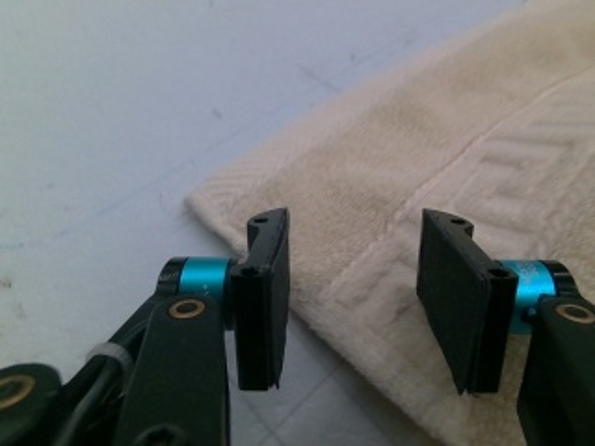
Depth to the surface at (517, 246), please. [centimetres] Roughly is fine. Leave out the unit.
10
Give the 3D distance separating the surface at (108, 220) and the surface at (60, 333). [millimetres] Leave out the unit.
35
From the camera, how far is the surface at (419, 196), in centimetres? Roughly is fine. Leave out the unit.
12
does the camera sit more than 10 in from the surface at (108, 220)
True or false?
False.
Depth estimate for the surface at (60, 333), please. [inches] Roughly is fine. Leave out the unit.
4
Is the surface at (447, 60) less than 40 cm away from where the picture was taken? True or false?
True.
